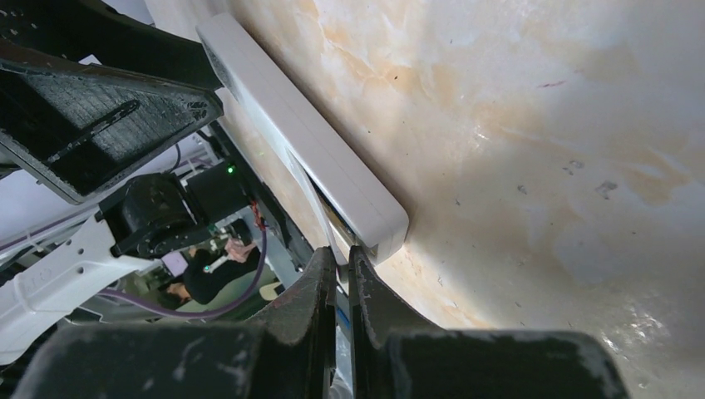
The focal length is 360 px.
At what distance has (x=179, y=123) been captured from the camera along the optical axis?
0.171m

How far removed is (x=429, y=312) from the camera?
174 millimetres

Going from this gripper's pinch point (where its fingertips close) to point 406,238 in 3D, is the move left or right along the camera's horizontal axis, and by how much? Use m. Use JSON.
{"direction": "right", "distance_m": 0.027}

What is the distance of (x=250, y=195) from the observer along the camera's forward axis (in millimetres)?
429

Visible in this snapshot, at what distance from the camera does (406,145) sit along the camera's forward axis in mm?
116

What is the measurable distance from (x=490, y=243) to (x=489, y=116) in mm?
41

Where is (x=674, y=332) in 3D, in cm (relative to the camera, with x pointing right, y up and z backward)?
(6.2, -2.5, -6.9)

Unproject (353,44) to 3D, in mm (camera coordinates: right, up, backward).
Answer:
(0, 49, -112)

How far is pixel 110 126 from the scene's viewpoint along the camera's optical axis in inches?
6.55

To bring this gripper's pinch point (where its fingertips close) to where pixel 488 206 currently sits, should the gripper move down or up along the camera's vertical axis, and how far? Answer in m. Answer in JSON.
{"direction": "up", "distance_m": 0.019}

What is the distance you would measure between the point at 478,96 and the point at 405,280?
0.117 metres

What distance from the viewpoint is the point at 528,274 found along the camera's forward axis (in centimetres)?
9.7

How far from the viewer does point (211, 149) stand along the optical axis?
0.484 meters

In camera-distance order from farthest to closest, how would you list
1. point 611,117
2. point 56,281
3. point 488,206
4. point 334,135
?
point 56,281, point 334,135, point 488,206, point 611,117

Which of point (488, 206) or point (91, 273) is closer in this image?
point (488, 206)

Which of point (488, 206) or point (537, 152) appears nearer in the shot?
point (537, 152)

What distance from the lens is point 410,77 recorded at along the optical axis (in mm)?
97

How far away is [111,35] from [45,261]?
0.296 meters

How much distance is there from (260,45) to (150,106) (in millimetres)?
61

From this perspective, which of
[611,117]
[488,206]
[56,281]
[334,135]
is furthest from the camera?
[56,281]

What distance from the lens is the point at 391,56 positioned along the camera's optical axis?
0.099 m

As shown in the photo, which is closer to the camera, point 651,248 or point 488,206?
point 651,248

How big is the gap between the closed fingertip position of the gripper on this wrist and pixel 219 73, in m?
0.121

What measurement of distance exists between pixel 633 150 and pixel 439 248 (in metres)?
0.080

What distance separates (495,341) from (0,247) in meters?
0.902

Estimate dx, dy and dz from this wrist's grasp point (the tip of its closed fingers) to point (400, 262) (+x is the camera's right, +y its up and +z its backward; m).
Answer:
(0.027, -0.008, -0.024)

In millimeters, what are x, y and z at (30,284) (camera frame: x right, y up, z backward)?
(-335, -86, -370)
